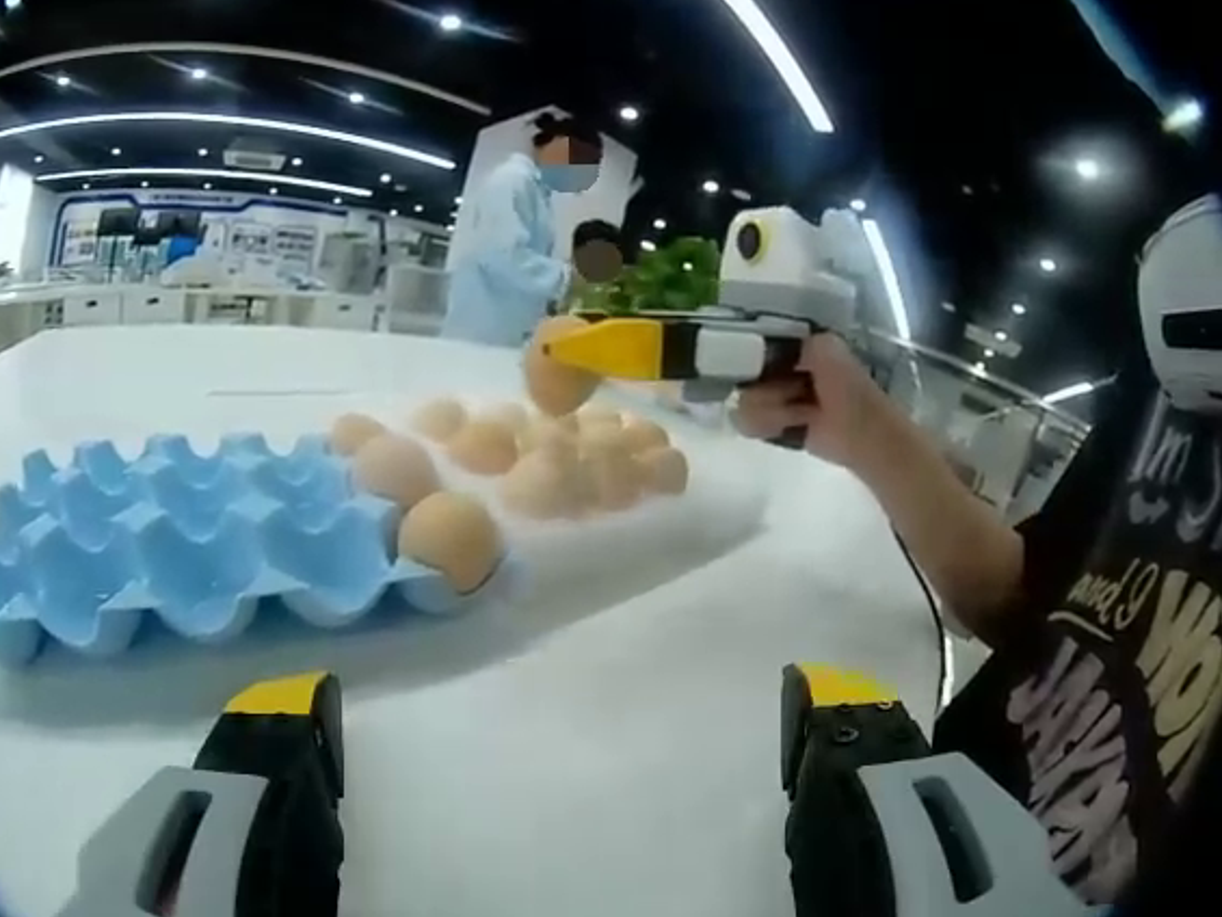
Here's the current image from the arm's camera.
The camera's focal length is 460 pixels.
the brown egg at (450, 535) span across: 3.8 centimeters
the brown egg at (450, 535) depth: 15.8 centimeters
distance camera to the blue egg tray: 11.8 centimeters
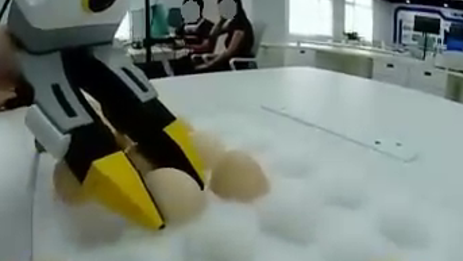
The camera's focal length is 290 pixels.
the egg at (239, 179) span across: 3.9 centimeters
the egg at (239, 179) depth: 19.1 centimeters
